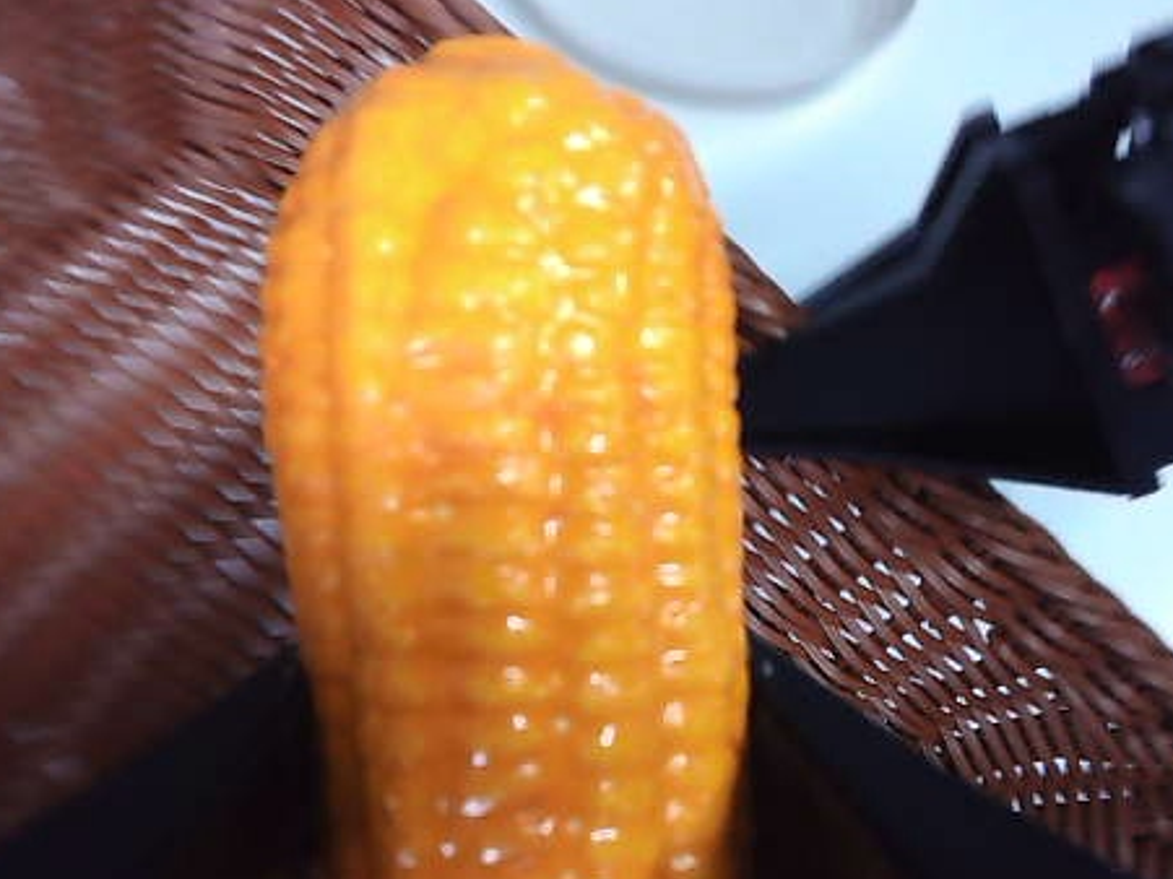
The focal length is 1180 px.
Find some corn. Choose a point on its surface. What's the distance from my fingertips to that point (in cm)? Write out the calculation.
Where the fingertips would meet: at (526, 672), depth ≈ 13.3 cm
Corn: at (508, 563), depth ≈ 10.1 cm
Forward = object depth − fingertip depth = 10.1 − 13.3 = -3.2 cm
Right of the fingertips ≈ -0.1 cm
Down from the fingertips ≈ -1.6 cm
Distance = √(forward² + right² + down²) = √((-3.2)² + (-0.1)² + (-1.6)²) = 3.6 cm
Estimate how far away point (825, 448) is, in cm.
22.5
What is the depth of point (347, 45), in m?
0.28
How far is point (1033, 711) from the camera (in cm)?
25.7
